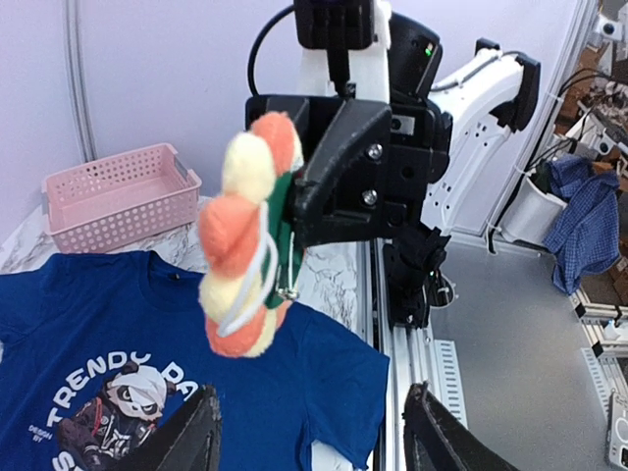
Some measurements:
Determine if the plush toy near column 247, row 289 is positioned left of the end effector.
Yes.
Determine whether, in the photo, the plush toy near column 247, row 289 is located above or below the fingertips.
Above.
